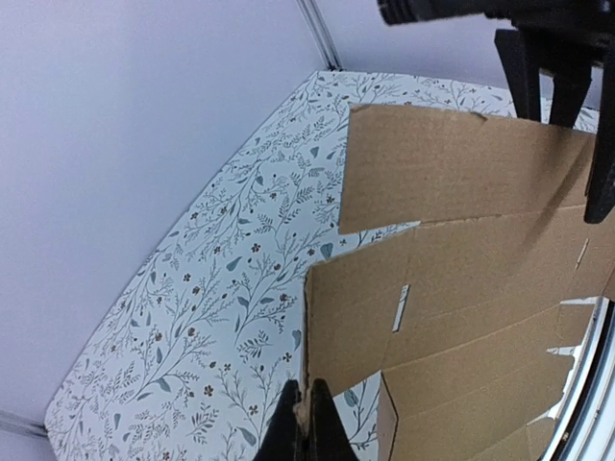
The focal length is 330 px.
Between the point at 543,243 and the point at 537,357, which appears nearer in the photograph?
the point at 543,243

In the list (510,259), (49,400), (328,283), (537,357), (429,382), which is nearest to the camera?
(328,283)

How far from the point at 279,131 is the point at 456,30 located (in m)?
0.443

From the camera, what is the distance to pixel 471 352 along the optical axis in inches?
7.61

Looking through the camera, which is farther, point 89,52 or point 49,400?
point 49,400

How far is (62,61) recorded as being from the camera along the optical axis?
391 millimetres

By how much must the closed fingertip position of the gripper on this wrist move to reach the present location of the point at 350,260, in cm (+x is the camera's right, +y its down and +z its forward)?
(1.6, -4.0, 2.6)

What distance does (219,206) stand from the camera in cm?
62.7

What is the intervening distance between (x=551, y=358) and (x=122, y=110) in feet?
2.360

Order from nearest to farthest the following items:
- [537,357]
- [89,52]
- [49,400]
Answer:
[537,357] < [89,52] < [49,400]

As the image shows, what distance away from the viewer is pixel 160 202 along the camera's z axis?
622mm

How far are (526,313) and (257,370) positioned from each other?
0.332 meters

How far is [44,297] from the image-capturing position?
47.9 cm

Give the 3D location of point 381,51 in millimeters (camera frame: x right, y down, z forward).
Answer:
(189, -425, 709)

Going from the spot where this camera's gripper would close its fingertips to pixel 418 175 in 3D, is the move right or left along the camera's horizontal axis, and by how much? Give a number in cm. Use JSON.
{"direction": "right", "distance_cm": 4.1}

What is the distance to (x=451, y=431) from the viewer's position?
23.4cm

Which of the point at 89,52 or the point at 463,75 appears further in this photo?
the point at 463,75

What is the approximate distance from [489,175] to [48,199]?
2.023 feet

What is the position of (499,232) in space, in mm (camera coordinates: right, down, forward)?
(94, 4, 140)

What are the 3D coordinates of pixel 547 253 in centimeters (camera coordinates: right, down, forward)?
(14.9, 1.7, 16.3)

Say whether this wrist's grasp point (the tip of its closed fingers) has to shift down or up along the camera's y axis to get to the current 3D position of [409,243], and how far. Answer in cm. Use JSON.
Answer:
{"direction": "up", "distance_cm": 4.5}

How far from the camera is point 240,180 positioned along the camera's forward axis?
650 millimetres

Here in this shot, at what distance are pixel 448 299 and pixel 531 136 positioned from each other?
9.0cm

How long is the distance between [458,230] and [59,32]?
611 millimetres

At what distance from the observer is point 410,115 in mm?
99

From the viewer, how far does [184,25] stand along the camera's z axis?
525 millimetres

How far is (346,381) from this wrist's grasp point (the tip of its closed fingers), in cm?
7.4
